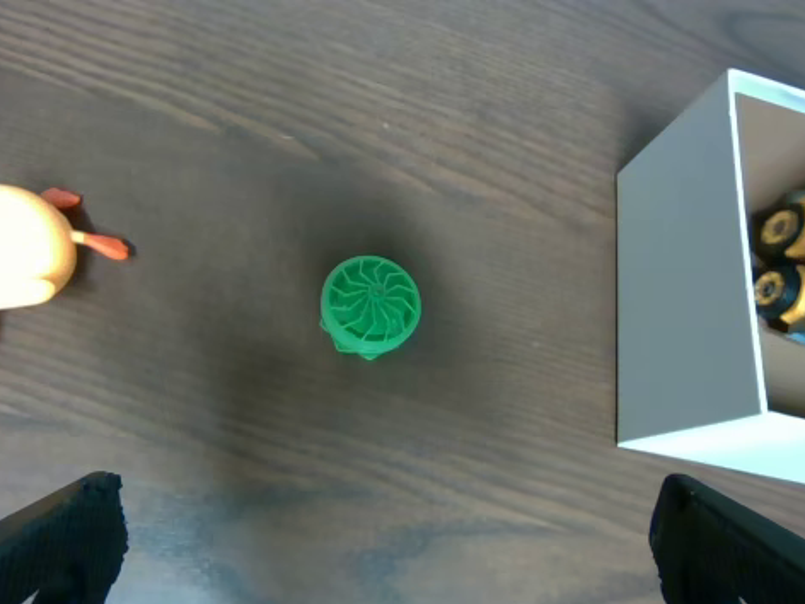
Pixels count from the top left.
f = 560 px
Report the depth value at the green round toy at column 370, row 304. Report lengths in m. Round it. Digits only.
0.28
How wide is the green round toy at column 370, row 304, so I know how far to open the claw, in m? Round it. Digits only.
0.05
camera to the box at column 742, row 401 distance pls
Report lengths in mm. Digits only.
236
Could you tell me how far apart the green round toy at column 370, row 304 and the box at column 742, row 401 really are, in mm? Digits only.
172
